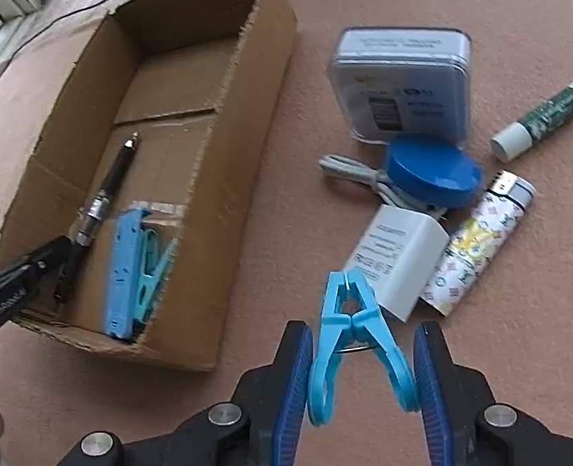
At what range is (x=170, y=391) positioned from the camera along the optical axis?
234mm

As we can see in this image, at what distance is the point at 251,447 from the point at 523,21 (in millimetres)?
304

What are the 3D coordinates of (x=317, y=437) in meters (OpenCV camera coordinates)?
(0.012, 0.101, 0.195)

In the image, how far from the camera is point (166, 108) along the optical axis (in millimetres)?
319

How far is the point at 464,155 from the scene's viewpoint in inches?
8.25

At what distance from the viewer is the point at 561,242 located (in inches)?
7.24

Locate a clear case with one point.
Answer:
(400, 84)

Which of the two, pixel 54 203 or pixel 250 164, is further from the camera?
pixel 54 203

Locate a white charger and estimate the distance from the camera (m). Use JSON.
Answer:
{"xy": [397, 262], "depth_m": 0.183}

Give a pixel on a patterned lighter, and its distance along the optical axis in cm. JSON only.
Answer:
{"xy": [487, 244], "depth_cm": 18.9}

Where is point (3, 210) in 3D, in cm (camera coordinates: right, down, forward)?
(-29.9, -2.1, 37.9)

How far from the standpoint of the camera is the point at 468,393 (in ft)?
0.259

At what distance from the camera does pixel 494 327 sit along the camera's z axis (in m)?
0.183

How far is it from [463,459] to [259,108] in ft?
0.730

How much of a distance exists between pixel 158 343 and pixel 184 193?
0.403 ft

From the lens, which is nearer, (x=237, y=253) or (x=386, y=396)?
(x=386, y=396)

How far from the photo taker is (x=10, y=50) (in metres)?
0.576

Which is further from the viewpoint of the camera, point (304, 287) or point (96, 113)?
point (96, 113)

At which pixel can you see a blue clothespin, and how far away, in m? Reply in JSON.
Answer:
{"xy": [356, 342], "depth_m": 0.119}

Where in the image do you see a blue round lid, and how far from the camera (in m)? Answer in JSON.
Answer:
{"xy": [432, 178], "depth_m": 0.188}

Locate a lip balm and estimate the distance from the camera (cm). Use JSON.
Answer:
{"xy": [539, 120], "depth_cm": 19.7}

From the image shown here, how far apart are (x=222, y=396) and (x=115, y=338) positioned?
7.9 cm

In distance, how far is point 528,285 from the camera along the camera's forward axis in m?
0.184
